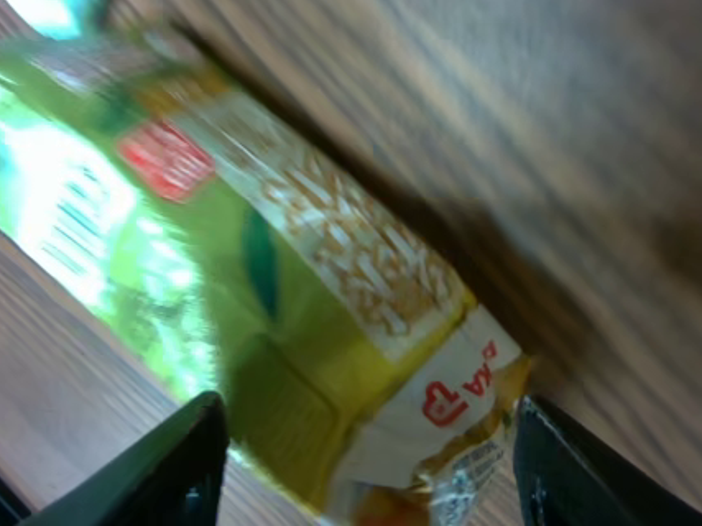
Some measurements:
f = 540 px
Moving straight along its axis, the tool tip reaches the level of the packet located at x=283, y=303 after fifteen millimetres.
The sideways correction needed to align the end effector with the packet located at x=283, y=303 is sixteen millimetres to the left.
In the gripper frame, the vertical correction needed to align with the packet located at x=283, y=303 is fifteen millimetres up.
